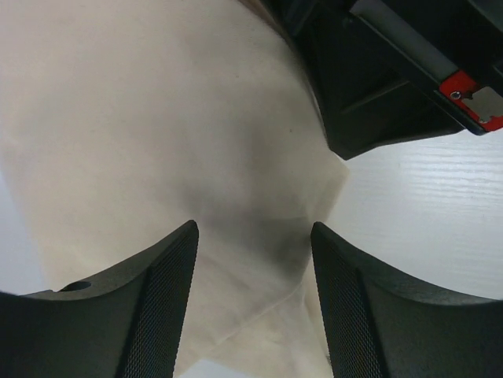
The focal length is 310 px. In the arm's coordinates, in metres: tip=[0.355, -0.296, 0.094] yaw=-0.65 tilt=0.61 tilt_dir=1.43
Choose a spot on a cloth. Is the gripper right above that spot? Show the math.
Cloth: pixel (154, 114)
Where the gripper would land: (275, 206)
Error right in the image ~ -0.082 m
Error up in the image ~ 0.050 m
Image right, in the arm's axes = (cos(yaw), sin(yaw)) = (cos(-0.65), sin(-0.65)) = (0.796, -0.605)
Image up, in the arm's axes = (-sin(yaw), cos(yaw)) = (0.605, 0.796)
Move = error right * image right + error up * image up = -0.082 * (0.796, -0.605) + 0.050 * (0.605, 0.796) = (-0.035, 0.089) m
Goal = tip + move = (0.355, -0.296) + (-0.035, 0.089) = (0.320, -0.207) m
Distance to move = sqrt((-0.035)**2 + 0.089**2) = 0.096 m
Lined up (within 0.02 m)? 0.096 >= 0.02, so no
